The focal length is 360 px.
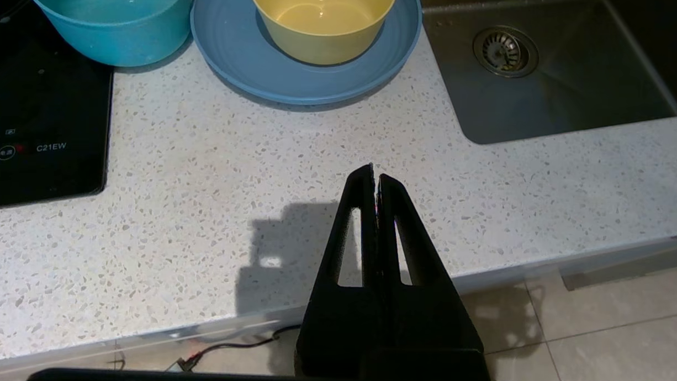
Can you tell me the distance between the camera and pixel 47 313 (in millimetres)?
223

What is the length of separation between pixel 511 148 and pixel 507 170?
0.072 feet

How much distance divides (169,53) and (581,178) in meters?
0.35

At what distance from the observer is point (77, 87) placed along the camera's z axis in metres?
0.29

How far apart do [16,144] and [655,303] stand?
4.620 feet

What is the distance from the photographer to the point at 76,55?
30.9cm

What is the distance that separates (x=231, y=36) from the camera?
0.31 meters

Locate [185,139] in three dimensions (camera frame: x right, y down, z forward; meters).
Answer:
(-0.122, -0.040, 0.285)

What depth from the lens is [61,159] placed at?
0.27 metres

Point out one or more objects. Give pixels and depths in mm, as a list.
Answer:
- plate (248, 69): 307 mm

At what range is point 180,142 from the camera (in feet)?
0.93

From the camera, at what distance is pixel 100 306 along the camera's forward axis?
0.745 ft

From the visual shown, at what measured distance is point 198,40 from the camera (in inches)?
11.51

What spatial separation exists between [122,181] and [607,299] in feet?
4.03

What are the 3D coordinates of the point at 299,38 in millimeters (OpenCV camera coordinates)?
(-31, -118, 280)

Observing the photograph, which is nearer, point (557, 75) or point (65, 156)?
point (65, 156)

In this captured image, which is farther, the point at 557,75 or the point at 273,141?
the point at 557,75
